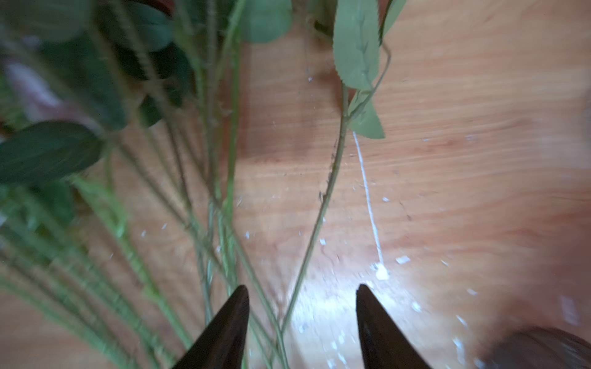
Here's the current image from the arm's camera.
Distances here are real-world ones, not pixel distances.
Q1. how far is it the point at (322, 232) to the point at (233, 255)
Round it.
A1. 8 cm.

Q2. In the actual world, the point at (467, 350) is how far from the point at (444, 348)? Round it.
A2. 2 cm.

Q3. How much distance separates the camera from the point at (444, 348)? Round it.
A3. 19 cm.

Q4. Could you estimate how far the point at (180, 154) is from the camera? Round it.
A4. 17 cm.

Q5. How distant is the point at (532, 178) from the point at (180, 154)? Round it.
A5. 30 cm.

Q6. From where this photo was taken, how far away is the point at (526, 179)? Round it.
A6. 18 cm.

